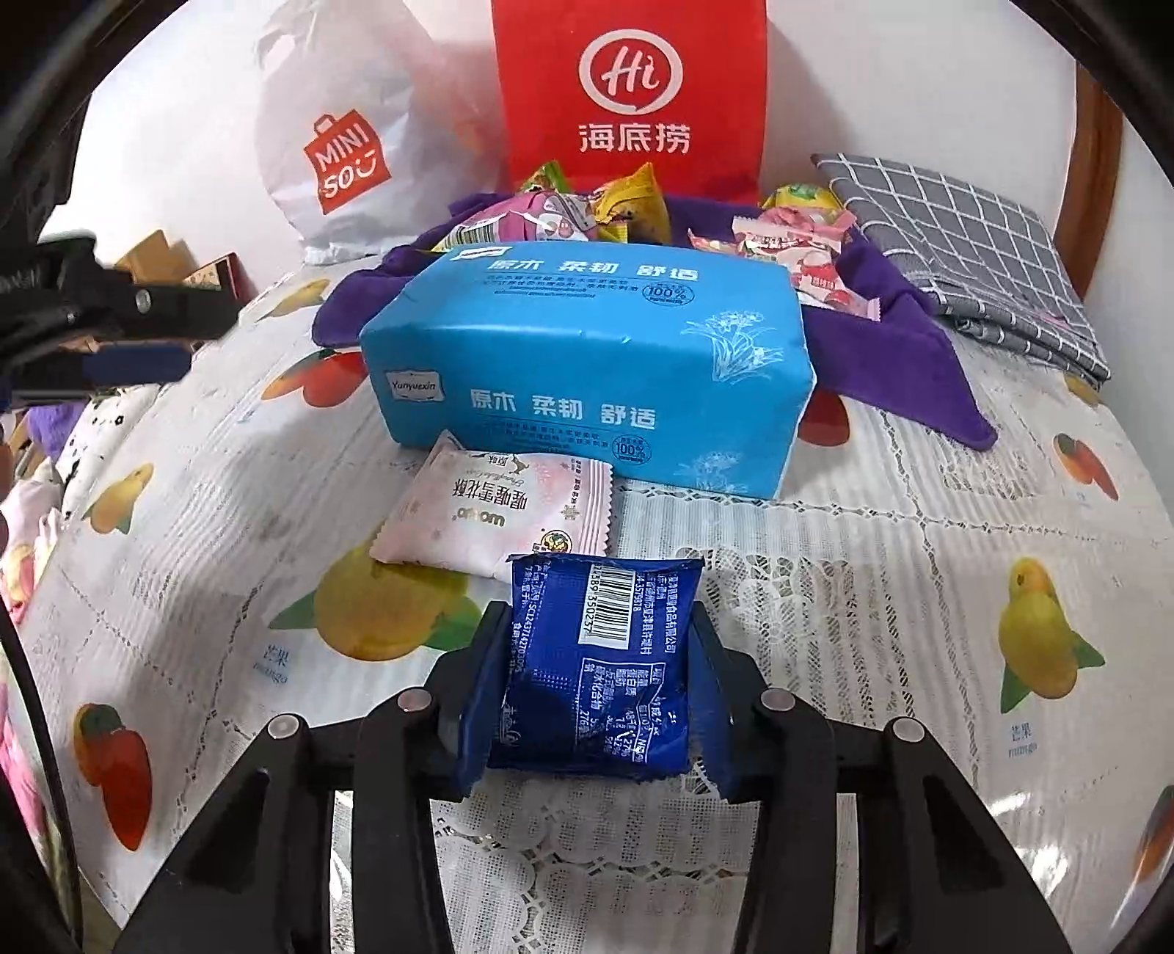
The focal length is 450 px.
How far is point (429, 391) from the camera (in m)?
0.151
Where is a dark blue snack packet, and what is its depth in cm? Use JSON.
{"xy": [599, 660], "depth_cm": 10.3}
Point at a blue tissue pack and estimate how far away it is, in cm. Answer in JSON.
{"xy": [587, 366], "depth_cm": 13.2}
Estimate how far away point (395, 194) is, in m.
0.317
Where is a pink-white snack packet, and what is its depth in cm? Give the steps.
Pixel: (499, 514)
Endpoints: (483, 576), (504, 454)
Size in pixels = sqrt((504 - 483)^2 + (576 - 454)^2) = 124 px
Actual size: about 3.9 cm
Distance = focal length * actual size / size in pixels = 450 * 3.9 / 124 = 14.2 cm
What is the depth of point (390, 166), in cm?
29.3
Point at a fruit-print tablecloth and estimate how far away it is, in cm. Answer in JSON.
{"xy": [916, 587], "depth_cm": 12.7}
